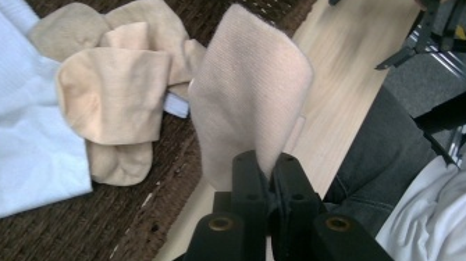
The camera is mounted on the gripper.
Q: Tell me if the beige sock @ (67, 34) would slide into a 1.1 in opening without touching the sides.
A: no
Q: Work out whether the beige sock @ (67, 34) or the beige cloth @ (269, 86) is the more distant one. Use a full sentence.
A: Looking at the beige sock @ (67, 34) and the beige cloth @ (269, 86), the one further back is the beige sock.
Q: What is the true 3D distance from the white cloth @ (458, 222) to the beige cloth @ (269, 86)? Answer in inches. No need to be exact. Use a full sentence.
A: The estimated distance from the beige cloth @ (269, 86) to the white cloth @ (458, 222) is 16 in.
